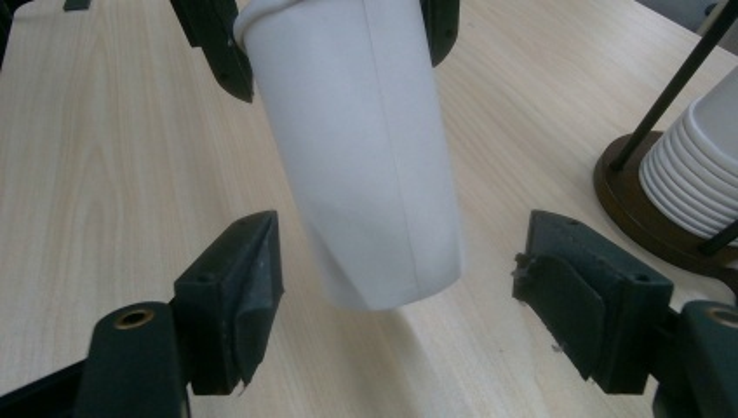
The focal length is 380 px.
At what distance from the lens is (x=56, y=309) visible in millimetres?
178

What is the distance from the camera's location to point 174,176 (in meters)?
0.23

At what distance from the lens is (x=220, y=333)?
6.5cm

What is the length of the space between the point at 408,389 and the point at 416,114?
11.9cm

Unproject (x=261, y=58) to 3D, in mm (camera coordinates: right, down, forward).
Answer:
(-28, -40, 100)

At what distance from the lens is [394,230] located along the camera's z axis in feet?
0.35

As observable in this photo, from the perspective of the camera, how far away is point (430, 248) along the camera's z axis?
112 mm

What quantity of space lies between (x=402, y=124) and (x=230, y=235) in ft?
0.17

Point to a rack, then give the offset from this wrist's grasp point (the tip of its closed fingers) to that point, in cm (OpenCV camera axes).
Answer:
(618,185), offset (14.0, -2.1, 11.2)

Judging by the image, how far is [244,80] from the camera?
0.12 meters

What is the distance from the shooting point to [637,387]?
0.07m

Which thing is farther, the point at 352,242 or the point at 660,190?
the point at 660,190

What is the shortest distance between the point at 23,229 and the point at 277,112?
19.3 cm

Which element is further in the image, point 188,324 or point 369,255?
point 369,255

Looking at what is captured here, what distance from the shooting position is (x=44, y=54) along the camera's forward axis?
303 millimetres

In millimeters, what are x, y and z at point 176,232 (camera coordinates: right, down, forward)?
(-105, 13, 207)

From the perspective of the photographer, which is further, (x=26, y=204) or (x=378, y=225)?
(x=26, y=204)

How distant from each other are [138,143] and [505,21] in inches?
13.30
